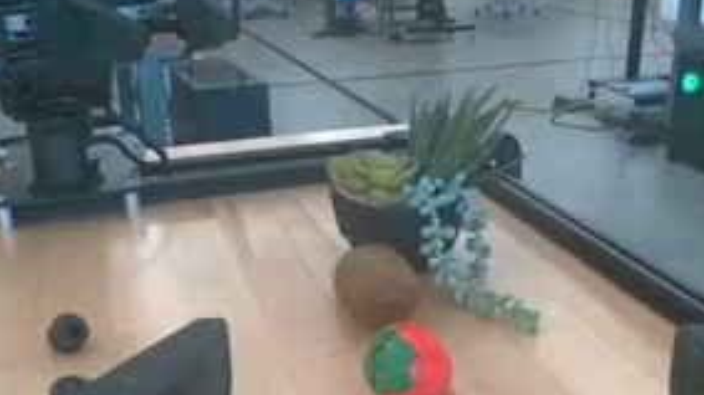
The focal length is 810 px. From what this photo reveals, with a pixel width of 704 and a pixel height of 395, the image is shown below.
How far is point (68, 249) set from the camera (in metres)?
0.645

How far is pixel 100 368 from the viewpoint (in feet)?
1.533

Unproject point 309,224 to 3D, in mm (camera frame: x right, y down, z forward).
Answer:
(-35, 24, 684)

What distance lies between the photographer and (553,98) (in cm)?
404.6

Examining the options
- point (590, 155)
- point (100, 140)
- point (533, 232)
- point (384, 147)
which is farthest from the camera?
point (590, 155)

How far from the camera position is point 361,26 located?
4465mm

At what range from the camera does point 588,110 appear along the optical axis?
3919mm

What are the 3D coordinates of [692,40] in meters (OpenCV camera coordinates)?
(1.446, -0.662, 3.412)

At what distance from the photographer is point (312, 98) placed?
3.658 m

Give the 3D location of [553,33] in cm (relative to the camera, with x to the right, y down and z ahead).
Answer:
(109.7, -88.8, 440.9)

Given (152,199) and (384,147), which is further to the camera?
(384,147)

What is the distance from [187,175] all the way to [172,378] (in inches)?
27.51

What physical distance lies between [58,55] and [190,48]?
0.107 meters

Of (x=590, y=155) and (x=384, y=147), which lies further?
(x=590, y=155)

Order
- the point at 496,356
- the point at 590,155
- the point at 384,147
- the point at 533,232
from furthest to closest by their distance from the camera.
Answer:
the point at 590,155
the point at 384,147
the point at 533,232
the point at 496,356

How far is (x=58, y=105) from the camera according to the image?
69.1cm

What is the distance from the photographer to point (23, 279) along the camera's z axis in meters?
0.593

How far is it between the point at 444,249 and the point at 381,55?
3.917 meters

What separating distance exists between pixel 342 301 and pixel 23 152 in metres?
0.436

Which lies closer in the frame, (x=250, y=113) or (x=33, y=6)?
(x=33, y=6)

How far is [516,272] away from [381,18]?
4000mm

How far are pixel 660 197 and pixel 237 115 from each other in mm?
1658

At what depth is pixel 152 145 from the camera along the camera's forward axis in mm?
786
